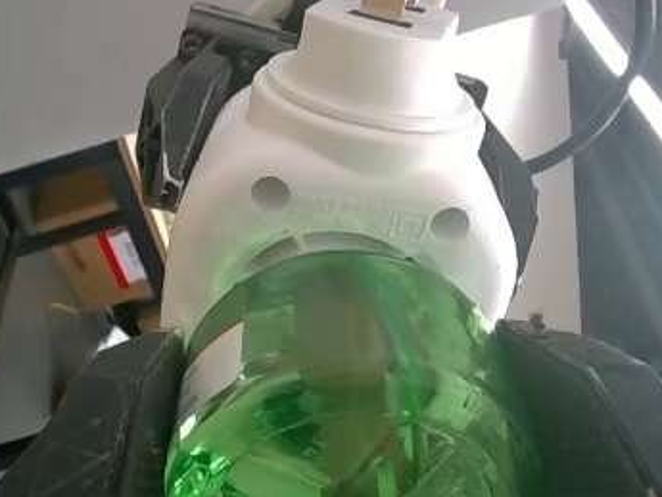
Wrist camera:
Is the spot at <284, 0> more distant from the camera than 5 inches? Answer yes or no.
Yes
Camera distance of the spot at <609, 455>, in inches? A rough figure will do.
3
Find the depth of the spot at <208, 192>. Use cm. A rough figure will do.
11
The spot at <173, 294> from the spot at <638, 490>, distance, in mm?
74
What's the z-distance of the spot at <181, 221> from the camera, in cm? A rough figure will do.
11
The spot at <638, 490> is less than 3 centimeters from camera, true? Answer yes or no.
No
